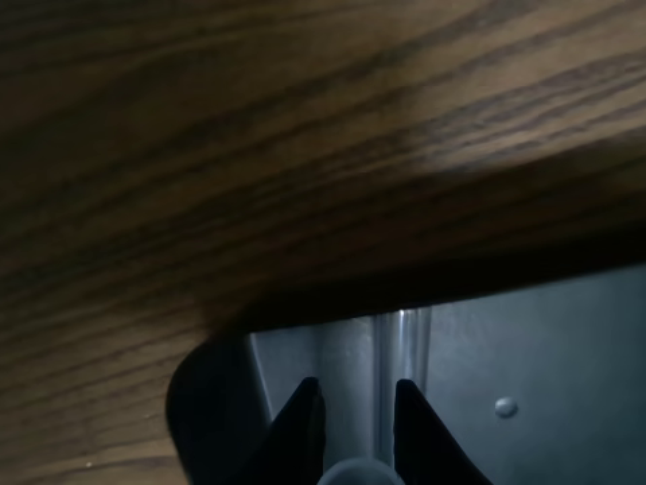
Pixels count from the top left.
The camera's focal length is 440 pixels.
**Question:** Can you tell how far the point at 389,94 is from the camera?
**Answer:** about 0.127 metres

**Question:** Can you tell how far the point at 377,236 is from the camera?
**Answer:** about 0.138 metres

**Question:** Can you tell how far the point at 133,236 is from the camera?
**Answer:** about 0.140 metres

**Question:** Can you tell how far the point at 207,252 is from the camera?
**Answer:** about 0.140 metres

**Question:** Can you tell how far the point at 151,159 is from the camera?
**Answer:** about 0.133 metres

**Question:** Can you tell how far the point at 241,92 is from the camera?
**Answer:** about 0.128 metres

